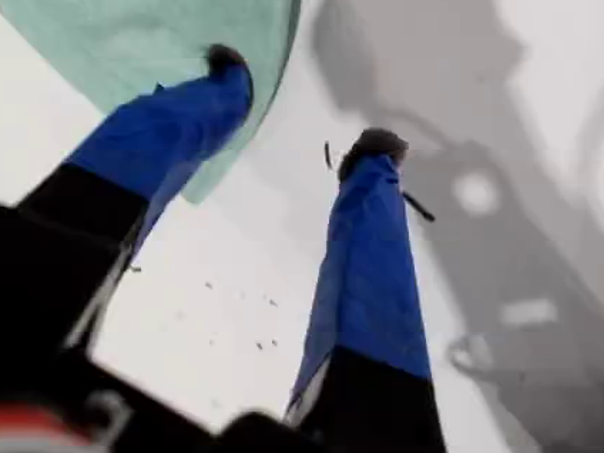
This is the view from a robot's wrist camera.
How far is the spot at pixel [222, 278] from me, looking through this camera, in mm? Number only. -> 311
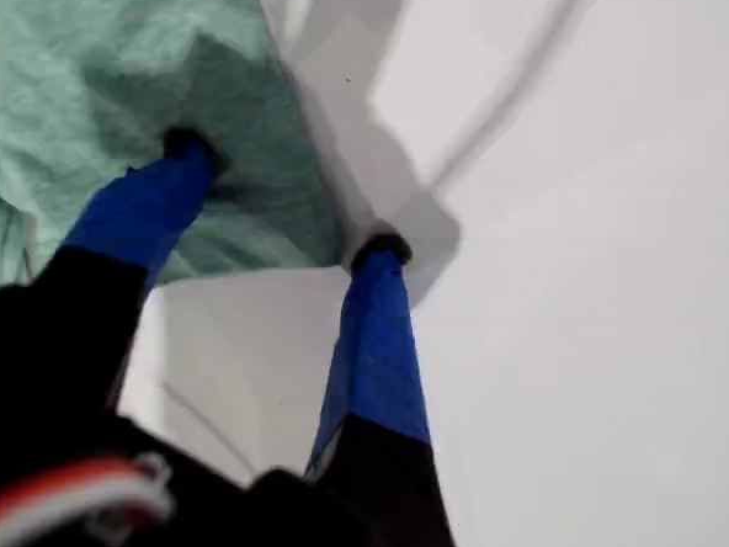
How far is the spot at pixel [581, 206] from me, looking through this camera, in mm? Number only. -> 143
